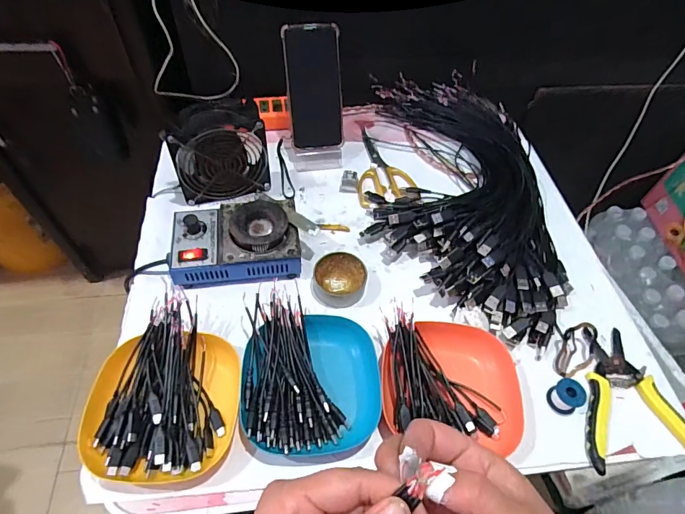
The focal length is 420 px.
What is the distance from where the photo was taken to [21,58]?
0.660 m

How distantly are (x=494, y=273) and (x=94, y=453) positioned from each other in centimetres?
44.5

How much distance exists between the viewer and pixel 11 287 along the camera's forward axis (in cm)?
116.5

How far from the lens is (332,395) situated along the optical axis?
441 mm

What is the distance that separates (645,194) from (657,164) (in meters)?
0.129

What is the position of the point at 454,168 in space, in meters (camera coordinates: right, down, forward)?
(0.171, -0.135, 0.647)

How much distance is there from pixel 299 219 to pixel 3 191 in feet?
2.491

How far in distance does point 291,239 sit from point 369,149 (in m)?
0.245

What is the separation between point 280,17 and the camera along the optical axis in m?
0.648

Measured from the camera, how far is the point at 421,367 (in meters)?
0.445

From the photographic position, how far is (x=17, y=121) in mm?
730

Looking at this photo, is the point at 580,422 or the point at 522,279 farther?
the point at 522,279

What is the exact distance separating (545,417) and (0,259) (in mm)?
1227

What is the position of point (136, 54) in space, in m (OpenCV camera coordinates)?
(-0.312, -0.308, 0.645)

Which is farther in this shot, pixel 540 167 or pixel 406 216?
pixel 540 167

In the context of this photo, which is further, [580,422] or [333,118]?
[333,118]

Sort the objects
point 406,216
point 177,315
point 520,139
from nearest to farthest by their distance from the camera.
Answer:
point 177,315 < point 406,216 < point 520,139

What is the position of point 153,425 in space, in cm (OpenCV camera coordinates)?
(-17.6, 15.6, 39.4)

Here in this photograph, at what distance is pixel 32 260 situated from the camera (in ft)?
3.531

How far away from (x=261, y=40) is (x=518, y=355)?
1.892 ft

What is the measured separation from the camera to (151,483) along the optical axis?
0.377 m

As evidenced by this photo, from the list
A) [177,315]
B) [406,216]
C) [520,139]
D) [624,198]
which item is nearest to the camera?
[177,315]

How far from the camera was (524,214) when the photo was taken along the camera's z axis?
1.841 feet
